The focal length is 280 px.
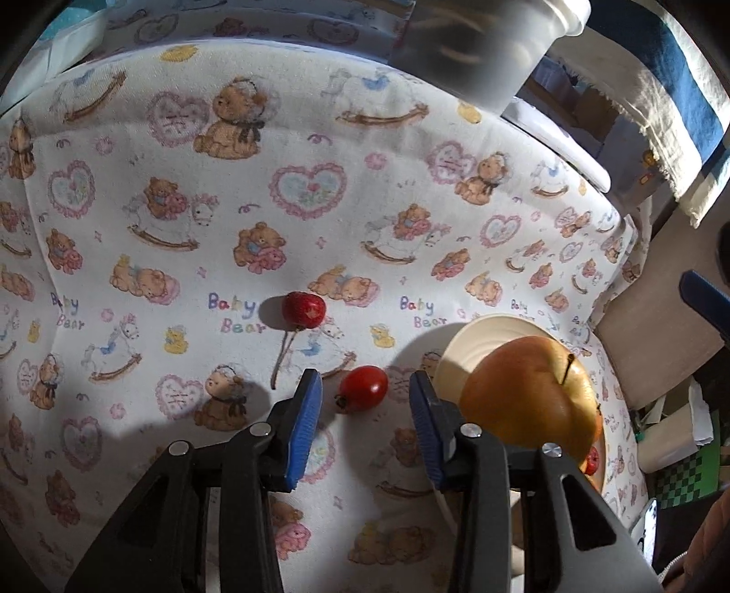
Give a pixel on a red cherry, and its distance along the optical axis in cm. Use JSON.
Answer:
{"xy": [304, 309], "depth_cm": 15.5}

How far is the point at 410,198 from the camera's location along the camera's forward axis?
0.457ft

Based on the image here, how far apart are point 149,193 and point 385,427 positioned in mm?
174

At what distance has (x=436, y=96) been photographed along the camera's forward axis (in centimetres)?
9.8

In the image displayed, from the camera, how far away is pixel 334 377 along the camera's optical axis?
158 mm

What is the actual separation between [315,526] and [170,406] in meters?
0.095

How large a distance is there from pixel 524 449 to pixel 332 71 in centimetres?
15.0

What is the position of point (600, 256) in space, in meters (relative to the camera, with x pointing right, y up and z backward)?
(0.284, 0.058, -0.243)

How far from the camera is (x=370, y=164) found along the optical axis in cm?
12.0

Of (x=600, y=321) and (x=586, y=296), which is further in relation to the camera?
(x=600, y=321)

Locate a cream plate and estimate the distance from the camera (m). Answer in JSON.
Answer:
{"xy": [475, 331], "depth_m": 0.183}

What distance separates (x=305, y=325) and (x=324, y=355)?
0.022m

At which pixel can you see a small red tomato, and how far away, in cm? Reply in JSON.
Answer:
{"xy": [364, 389], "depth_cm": 14.1}

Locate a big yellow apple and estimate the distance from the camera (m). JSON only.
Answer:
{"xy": [525, 392], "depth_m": 0.101}

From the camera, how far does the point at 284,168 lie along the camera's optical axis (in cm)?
11.0

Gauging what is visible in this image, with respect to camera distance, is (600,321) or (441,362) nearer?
(441,362)

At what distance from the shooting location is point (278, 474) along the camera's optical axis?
0.201 feet

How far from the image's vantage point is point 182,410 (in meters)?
0.116

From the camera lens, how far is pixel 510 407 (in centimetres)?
10.3

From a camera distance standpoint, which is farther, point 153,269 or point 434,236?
point 434,236

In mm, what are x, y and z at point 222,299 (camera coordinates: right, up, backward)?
(-86, 3, -156)
